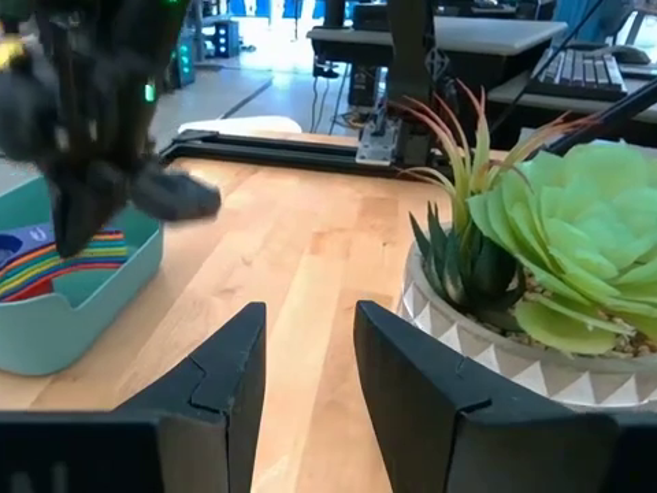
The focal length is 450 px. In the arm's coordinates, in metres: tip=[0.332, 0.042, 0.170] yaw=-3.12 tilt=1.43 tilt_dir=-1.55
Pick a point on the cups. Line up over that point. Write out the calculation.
Cups: at (4, 260)
Where the gripper would land: below the image
Gap right in the image ≈ -0.200 m
Gap up in the image ≈ 0.185 m
Image right, in the arm's axes = (cos(yaw), sin(yaw)) = (cos(-3.12), sin(-3.12)) = (-1.000, -0.022)
Image up, in the arm's axes = (-sin(yaw), cos(yaw)) = (0.022, -1.000)
Move = gap right * image right + gap up * image up = -0.200 * (-1.000, -0.022) + 0.185 * (0.022, -1.000) = (0.204, -0.181) m
Goal = tip + move = (0.332, 0.042) + (0.204, -0.181) = (0.536, -0.139) m
Length of the move = sqrt(0.204^2 + (-0.181)^2) = 0.273 m
Already lined up (within 0.02 m)? 0.273 >= 0.02, so no
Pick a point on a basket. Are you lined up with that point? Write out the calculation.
Basket: at (36, 329)
Where the gripper would land: below the image
Gap right in the image ≈ -0.163 m
Gap up in the image ≈ 0.142 m
Image right, in the arm's axes = (cos(yaw), sin(yaw)) = (cos(-3.12), sin(-3.12)) = (-1.000, -0.022)
Image up, in the arm's axes = (-sin(yaw), cos(yaw)) = (0.022, -1.000)
Move = gap right * image right + gap up * image up = -0.163 * (-1.000, -0.022) + 0.142 * (0.022, -1.000) = (0.166, -0.138) m
Goal = tip + move = (0.332, 0.042) + (0.166, -0.138) = (0.498, -0.096) m
Length of the move = sqrt(0.166^2 + (-0.138)^2) = 0.216 m
Lined up (within 0.02 m)? 0.216 >= 0.02, so no
